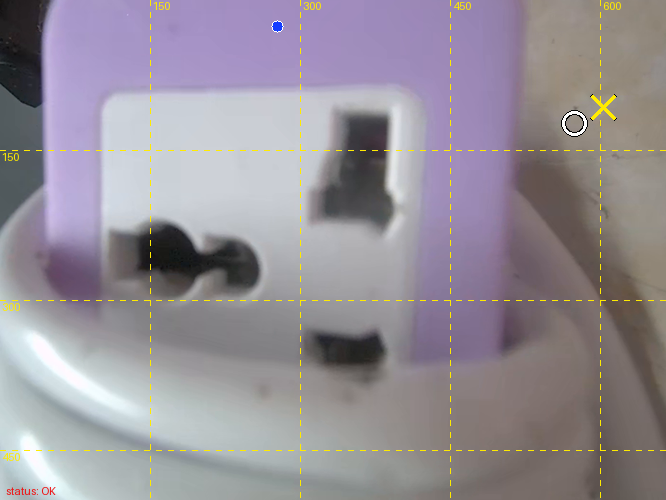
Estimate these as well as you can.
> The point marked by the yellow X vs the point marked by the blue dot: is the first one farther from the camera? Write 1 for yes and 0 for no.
1
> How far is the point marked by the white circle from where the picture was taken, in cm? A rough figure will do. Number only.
26
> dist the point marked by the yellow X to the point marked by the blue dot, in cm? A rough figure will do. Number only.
25
